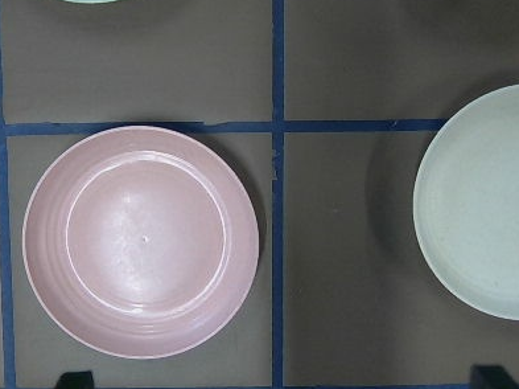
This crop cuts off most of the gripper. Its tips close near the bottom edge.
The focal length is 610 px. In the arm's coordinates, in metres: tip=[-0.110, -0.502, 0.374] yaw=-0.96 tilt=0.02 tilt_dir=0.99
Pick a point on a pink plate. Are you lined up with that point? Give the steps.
Pink plate: pixel (140, 233)
Going straight down, the gripper lands at: (248, 189)
Error right in the picture ~ -0.096 m
Error up in the picture ~ -0.038 m
Picture right, in the arm's axes = (cos(yaw), sin(yaw)) = (cos(-0.96), sin(-0.96)) = (0.574, -0.819)
Picture up, in the arm's axes = (-sin(yaw), cos(yaw)) = (0.819, 0.574)
Move = error right * picture right + error up * picture up = -0.096 * (0.574, -0.819) + (-0.038) * (0.819, 0.574) = (-0.086, 0.057) m
New position = tip + move = (-0.110, -0.502) + (-0.086, 0.057) = (-0.196, -0.445) m
Length of the move = sqrt((-0.086)**2 + 0.057**2) = 0.103 m
Lined up (within 0.02 m)? 0.103 >= 0.02, so no
